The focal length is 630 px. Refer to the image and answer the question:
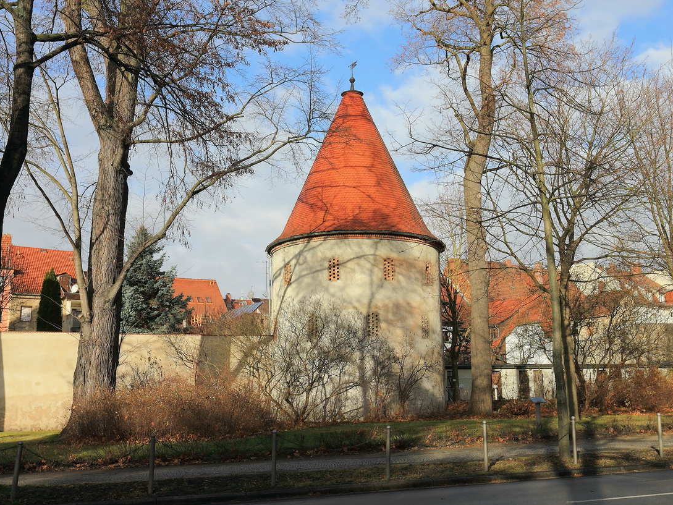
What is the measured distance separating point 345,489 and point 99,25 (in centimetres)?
888

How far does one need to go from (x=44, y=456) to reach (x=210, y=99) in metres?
7.69

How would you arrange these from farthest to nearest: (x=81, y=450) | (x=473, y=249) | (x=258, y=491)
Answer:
(x=473, y=249) → (x=81, y=450) → (x=258, y=491)

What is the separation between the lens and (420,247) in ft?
76.7

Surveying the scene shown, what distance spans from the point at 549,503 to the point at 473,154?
647 cm

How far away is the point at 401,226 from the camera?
22.9 meters

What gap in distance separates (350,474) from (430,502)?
2.24 metres

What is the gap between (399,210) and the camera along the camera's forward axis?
2355cm

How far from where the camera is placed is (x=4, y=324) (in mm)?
43954

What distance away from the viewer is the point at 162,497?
28.2ft

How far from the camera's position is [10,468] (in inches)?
444

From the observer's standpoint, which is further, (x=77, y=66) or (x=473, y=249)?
(x=473, y=249)

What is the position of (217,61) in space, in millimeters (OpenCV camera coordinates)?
(-1879, -3006, 9831)

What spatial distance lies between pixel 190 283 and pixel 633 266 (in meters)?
59.4

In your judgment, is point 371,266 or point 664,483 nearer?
point 664,483

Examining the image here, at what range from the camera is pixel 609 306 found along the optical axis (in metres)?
25.1

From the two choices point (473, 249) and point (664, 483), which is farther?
point (473, 249)

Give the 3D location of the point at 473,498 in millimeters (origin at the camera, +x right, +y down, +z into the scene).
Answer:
(1862, 3356, 8620)

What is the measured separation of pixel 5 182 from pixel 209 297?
63538 mm

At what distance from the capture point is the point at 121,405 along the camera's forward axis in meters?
13.3

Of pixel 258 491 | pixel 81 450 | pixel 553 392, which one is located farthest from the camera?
pixel 553 392

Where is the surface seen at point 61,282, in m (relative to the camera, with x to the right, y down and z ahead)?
(-21.79, 2.40, 49.34)

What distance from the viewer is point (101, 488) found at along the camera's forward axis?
29.9 feet
